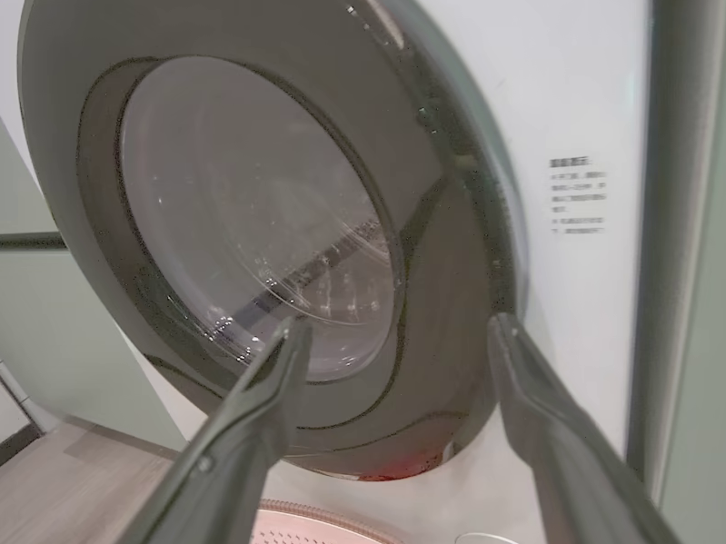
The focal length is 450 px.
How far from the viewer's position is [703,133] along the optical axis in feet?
0.751

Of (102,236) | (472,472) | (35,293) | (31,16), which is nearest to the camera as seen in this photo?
(31,16)

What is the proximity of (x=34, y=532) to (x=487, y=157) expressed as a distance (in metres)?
1.058

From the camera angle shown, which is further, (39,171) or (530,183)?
(39,171)

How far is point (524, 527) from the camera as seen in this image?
0.433 meters

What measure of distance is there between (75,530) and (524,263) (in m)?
0.955

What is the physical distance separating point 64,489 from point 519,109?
111.9 cm

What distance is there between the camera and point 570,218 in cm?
26.7

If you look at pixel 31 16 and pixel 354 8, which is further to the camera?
pixel 31 16

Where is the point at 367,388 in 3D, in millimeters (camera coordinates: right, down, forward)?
(5, 106, 399)

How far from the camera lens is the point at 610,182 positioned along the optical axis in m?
0.248

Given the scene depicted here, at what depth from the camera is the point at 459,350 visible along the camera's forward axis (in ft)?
1.032

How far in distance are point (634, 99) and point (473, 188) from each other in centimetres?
9.4

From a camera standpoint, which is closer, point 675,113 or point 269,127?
point 675,113

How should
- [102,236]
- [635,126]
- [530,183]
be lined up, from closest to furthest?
[635,126]
[530,183]
[102,236]

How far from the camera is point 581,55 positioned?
22.8cm

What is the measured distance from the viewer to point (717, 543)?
0.346 meters

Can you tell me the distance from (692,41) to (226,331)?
49.1cm

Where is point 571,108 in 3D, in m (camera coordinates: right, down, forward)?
(0.115, -0.091, 0.241)

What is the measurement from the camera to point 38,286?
2.406ft

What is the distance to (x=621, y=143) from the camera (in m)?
0.236

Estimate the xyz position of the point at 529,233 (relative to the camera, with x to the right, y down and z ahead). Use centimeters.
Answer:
(10.9, -2.5, 28.4)

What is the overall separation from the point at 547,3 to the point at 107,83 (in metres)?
0.340
